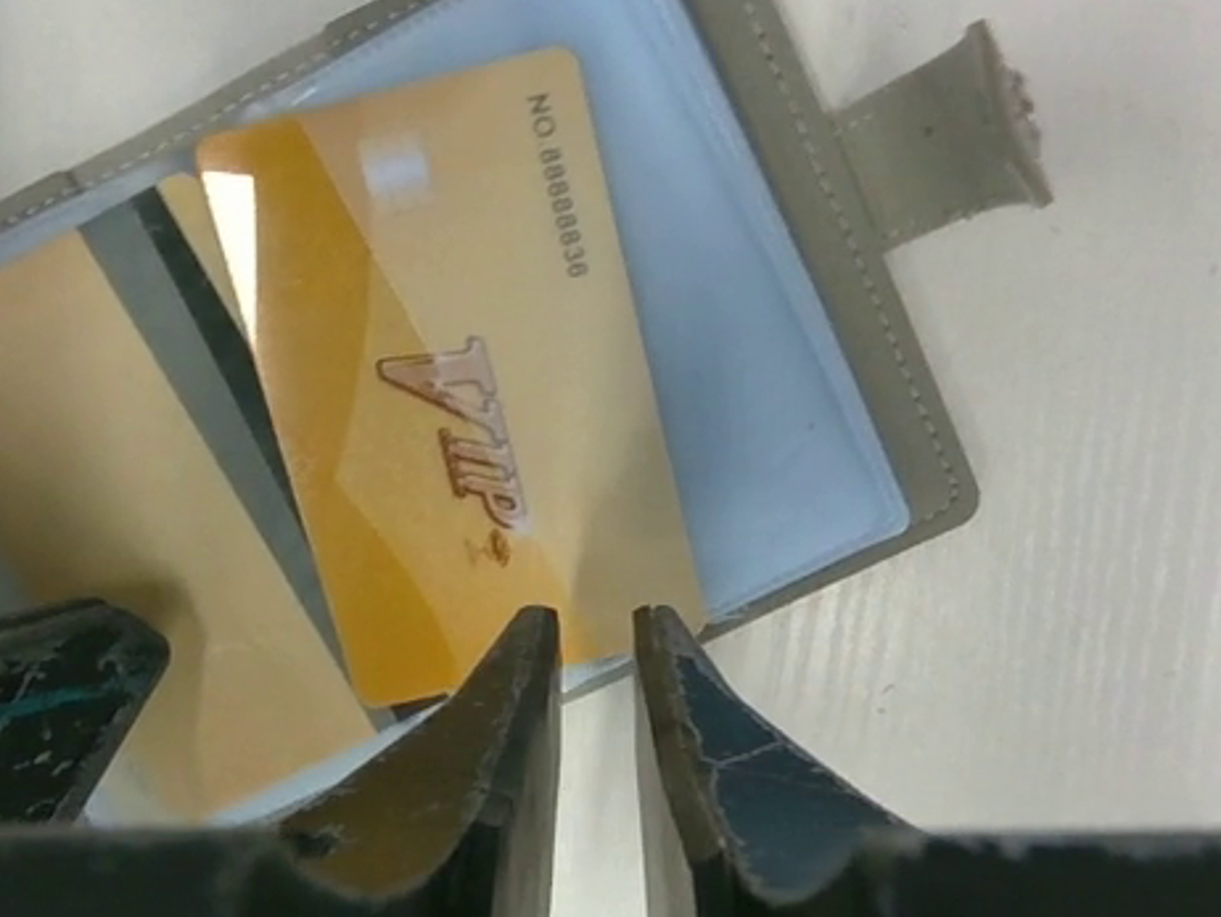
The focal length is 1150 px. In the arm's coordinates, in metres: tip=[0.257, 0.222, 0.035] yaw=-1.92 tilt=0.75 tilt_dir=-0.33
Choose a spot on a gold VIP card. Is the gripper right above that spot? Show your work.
Gold VIP card: at (410, 202)
Where the gripper would land: (596, 590)
Error right in the picture ~ -0.026 m
Error up in the picture ~ 0.056 m
Picture right, in the arm's axes = (cos(yaw), sin(yaw)) = (cos(-1.92), sin(-1.92)) = (-0.342, -0.940)
Picture up, in the arm's axes = (-sin(yaw), cos(yaw)) = (0.940, -0.342)
Move = error right * picture right + error up * picture up = -0.026 * (-0.342, -0.940) + 0.056 * (0.940, -0.342) = (0.062, 0.005) m
Target = tip + move = (0.257, 0.222) + (0.062, 0.005) = (0.319, 0.227) m
Length of the move = sqrt(0.062**2 + 0.005**2) = 0.062 m
Lined up (within 0.02 m)? 0.062 >= 0.02, so no
